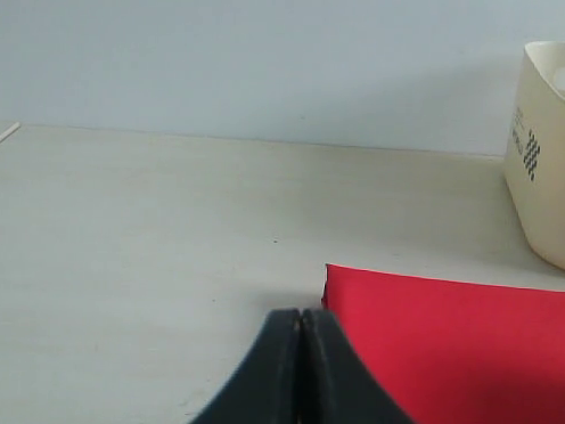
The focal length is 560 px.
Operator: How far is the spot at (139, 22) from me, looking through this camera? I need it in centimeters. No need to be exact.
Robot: approximately 64 centimeters
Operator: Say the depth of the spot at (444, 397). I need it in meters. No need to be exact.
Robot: approximately 0.34 meters
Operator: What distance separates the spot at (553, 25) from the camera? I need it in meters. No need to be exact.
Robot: approximately 0.59 meters
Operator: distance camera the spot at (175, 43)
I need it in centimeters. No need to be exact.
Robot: approximately 65 centimeters
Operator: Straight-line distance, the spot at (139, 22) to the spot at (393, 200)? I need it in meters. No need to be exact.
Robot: approximately 0.35 meters
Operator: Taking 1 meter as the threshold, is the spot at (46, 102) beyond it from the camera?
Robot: no
